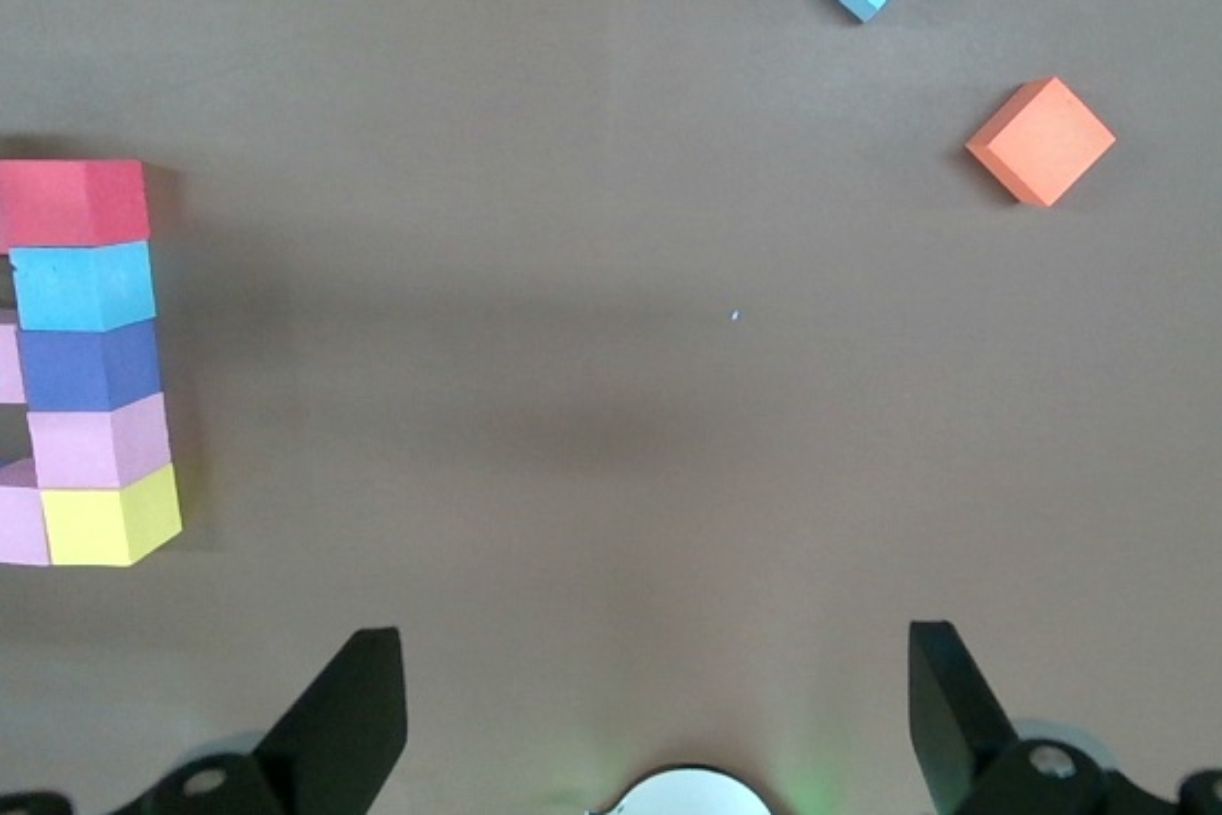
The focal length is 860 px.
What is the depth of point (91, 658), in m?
0.727
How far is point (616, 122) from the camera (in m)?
0.625
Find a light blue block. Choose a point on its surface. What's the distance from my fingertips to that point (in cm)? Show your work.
Where the fingertips would meet: pixel (657, 638), depth ~ 16.4 cm
Light blue block: pixel (67, 289), depth ~ 59.9 cm
Ahead = object depth - fingertip depth = 59.9 - 16.4 = 43.5 cm
Right of the fingertips ~ -44.5 cm
Down from the fingertips ~ -8.6 cm
Straight-line distance = sqrt(ahead**2 + right**2 + down**2) = sqrt(43.5**2 + (-44.5)**2 + (-8.6)**2) = 62.8 cm
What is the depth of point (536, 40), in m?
0.615
